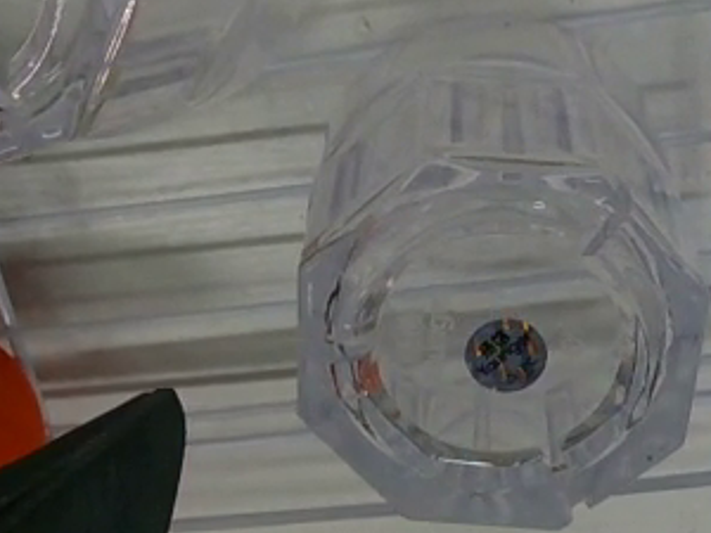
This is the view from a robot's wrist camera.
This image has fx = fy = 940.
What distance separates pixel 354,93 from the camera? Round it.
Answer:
24 centimeters
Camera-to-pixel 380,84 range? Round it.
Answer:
24 centimeters
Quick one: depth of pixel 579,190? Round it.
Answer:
13 centimeters
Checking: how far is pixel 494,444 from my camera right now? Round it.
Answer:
15 centimeters
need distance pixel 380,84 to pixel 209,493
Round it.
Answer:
15 centimeters
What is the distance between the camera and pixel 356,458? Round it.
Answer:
15 centimeters
